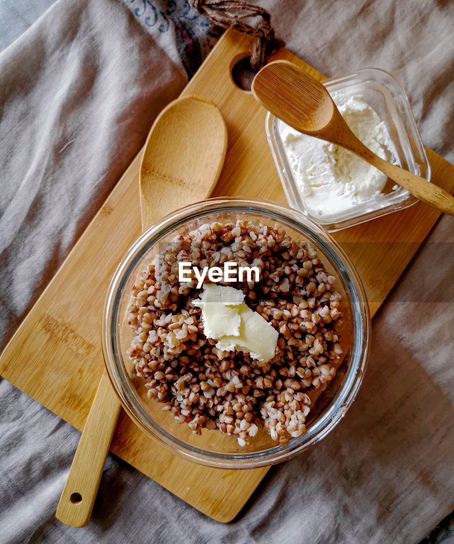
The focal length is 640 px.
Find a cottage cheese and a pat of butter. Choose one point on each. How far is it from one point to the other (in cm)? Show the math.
Cottage cheese: pixel (336, 163), depth: about 43.7 cm
Pat of butter: pixel (236, 322), depth: about 37.3 cm
Difference across the image: about 12.4 cm
Depth difference = 43.7 - 37.3 = 6.4 cm
Distance = sqrt(difference across the image^2 + depth difference^2) = sqrt(12.4^2 + 6.4^2) = 14.0 cm
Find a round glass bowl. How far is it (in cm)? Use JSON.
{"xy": [215, 440], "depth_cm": 41.5}
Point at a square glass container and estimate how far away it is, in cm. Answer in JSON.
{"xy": [399, 136], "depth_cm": 44.1}
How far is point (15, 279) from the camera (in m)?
0.495
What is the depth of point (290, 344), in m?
0.384
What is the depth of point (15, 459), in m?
0.498
